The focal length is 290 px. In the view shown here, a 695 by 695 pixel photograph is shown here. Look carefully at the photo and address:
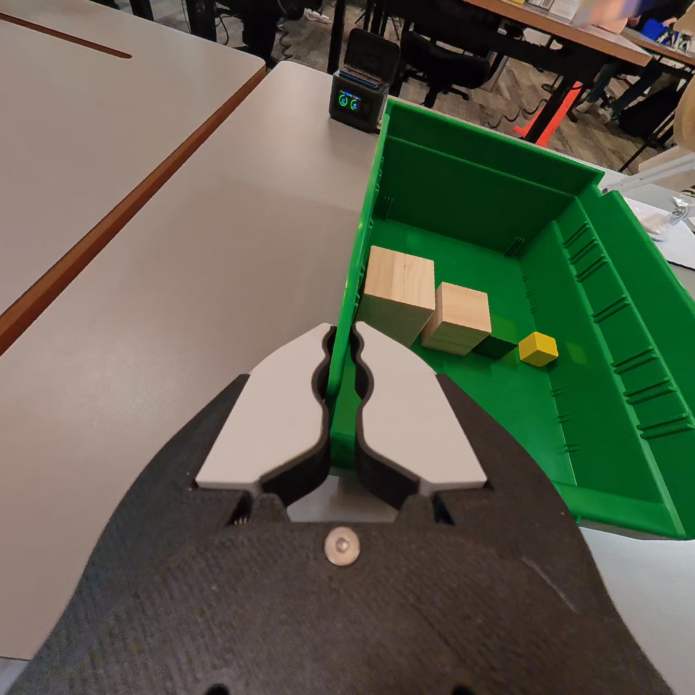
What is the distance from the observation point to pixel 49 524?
0.14 meters

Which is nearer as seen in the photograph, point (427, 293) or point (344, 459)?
point (344, 459)

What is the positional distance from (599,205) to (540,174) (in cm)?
5.9

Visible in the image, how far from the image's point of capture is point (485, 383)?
0.24 metres

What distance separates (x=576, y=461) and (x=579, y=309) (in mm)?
122

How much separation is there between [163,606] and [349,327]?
0.326 feet

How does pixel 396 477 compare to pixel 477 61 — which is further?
pixel 477 61

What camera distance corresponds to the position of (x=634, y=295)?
0.688 ft

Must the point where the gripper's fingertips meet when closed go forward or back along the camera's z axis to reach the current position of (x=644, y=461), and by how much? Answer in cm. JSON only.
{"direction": "forward", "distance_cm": 3.1}

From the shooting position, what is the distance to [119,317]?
0.20 m

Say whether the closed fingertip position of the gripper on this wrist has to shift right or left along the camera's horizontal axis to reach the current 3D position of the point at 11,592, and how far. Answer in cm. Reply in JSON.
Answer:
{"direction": "left", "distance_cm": 14.7}

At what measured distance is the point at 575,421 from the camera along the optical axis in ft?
0.73

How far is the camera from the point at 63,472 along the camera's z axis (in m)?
0.15

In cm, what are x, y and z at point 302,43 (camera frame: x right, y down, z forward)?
(-42.2, -284.4, 272.9)

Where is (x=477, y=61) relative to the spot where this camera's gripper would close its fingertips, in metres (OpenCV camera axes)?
(0.694, -1.509, 1.404)

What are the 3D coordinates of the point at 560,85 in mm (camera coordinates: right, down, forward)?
(1124, -1382, 1541)

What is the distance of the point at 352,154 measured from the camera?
1.310ft

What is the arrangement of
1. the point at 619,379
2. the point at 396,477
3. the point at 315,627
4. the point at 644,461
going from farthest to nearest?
the point at 619,379, the point at 644,461, the point at 396,477, the point at 315,627

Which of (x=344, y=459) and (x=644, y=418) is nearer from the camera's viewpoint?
(x=344, y=459)

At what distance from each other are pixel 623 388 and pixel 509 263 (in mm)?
179

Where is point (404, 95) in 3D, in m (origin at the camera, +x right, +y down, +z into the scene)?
(0.500, -2.227, 2.572)

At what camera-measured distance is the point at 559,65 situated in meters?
1.31

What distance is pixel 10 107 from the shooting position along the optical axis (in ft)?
1.00

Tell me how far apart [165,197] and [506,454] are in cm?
34.2

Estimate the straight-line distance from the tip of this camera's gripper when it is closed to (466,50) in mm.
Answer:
2011

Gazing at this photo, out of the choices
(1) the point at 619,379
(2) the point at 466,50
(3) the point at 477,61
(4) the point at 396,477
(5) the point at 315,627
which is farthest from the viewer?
(3) the point at 477,61

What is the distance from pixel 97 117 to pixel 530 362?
522mm
